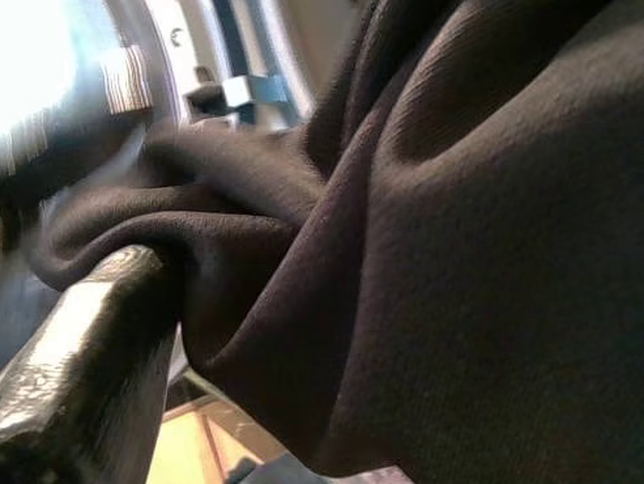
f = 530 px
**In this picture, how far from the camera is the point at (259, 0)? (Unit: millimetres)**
307

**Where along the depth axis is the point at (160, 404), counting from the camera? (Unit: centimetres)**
7.9

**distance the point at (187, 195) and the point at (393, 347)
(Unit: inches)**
2.1

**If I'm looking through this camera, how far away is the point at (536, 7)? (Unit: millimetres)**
61

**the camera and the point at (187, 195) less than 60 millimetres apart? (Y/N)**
N

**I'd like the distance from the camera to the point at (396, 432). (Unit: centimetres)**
6.6

